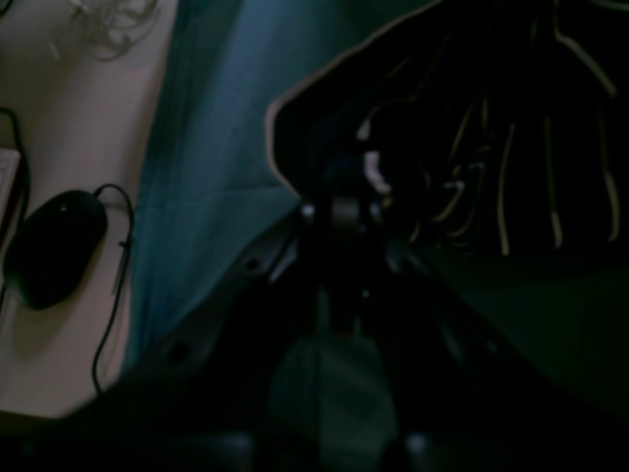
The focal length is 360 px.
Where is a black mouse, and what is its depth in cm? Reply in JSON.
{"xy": [58, 236], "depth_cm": 29.8}
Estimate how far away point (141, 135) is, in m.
0.329
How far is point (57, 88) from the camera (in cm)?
38.7
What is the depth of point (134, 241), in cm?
29.2
